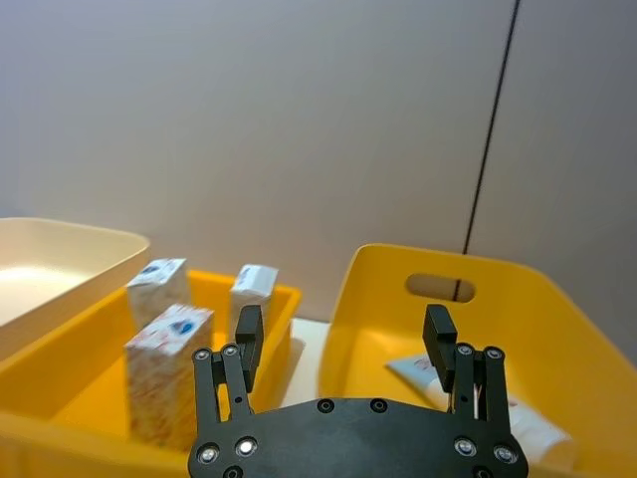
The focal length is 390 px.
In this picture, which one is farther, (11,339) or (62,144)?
(62,144)

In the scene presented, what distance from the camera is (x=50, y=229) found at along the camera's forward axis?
542 mm

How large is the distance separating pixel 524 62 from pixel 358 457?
1.349 ft

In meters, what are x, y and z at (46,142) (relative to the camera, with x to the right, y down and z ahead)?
(-0.361, -0.127, 0.511)

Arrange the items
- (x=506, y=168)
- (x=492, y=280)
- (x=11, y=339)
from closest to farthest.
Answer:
(x=11, y=339)
(x=506, y=168)
(x=492, y=280)

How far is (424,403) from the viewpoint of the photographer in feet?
1.23

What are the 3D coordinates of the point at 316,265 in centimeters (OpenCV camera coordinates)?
(-0.5, 3.3, 49.0)

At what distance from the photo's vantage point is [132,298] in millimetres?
339

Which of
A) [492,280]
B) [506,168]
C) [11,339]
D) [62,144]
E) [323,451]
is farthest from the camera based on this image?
[62,144]

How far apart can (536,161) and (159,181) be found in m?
0.44

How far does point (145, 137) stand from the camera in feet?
1.58

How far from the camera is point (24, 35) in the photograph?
1.540ft

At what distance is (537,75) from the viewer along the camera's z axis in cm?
38.5

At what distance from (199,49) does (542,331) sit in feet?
1.55

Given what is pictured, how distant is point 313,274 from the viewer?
19.49 inches

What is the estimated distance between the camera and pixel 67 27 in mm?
457

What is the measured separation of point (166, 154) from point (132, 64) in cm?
10.9

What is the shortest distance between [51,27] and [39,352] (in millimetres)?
390

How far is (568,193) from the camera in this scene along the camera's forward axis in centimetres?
41.1

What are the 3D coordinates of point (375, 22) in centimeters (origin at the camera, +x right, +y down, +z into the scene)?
(5.7, -22.2, 39.8)

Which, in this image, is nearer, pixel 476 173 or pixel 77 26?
pixel 476 173

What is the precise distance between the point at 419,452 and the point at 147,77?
0.49m

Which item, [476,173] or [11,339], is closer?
[11,339]
